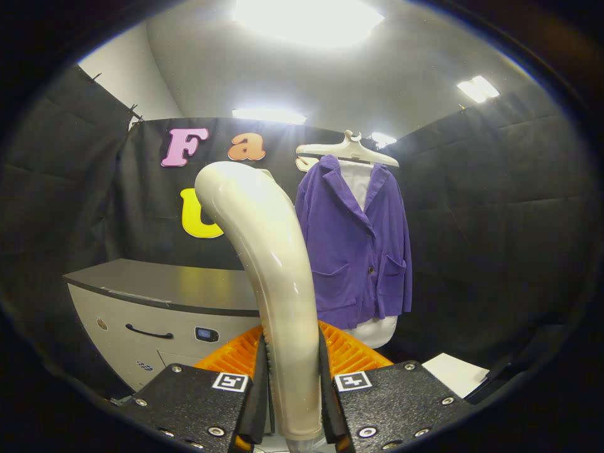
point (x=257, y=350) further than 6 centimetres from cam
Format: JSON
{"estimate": true}
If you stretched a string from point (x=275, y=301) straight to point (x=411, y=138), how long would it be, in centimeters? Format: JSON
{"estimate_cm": 100.7}
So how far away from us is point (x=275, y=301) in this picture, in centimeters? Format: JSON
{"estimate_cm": 10.4}
